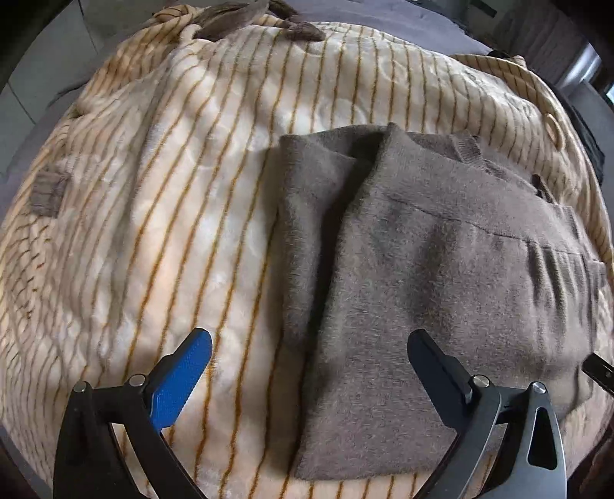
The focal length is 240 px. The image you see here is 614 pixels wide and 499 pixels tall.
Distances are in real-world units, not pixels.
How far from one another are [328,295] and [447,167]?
16.2cm

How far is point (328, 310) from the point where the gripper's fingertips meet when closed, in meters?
0.015

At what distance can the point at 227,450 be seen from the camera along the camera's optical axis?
0.105 metres

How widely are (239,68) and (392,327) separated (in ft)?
0.923

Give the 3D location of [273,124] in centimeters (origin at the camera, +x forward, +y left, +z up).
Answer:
(18.6, 3.2, 12.2)

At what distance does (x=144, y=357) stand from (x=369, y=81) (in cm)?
30.4

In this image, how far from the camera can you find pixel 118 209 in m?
0.144

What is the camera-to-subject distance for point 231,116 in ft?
0.592

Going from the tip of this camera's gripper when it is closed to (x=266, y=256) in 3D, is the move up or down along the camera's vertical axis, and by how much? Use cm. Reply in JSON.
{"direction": "up", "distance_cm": 3.8}

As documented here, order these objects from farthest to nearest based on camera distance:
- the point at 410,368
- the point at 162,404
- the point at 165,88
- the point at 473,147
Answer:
the point at 473,147, the point at 165,88, the point at 410,368, the point at 162,404

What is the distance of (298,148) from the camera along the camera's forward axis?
6.47 inches

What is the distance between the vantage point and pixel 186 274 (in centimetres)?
14.4

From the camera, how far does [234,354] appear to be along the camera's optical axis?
13.6cm

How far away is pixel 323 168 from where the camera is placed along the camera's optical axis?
6.59 inches

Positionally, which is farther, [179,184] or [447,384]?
[179,184]

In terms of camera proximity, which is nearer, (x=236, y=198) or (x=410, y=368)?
(x=410, y=368)

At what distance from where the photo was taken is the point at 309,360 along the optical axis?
14.1 cm

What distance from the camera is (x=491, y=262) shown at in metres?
0.151

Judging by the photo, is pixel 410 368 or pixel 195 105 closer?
pixel 410 368

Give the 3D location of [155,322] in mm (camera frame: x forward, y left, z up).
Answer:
(128, 99, -40)

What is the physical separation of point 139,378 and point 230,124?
0.202 metres

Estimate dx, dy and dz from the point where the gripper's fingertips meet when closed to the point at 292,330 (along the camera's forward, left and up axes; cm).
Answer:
(0.9, 1.0, -0.7)

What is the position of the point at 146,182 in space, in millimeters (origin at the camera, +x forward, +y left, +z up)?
(141, 123, 59)

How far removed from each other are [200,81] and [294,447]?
0.317 m

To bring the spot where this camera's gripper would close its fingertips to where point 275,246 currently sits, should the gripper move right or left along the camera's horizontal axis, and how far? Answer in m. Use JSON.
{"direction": "left", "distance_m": 0.023}

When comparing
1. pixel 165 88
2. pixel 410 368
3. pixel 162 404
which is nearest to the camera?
pixel 162 404

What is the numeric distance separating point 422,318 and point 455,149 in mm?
174
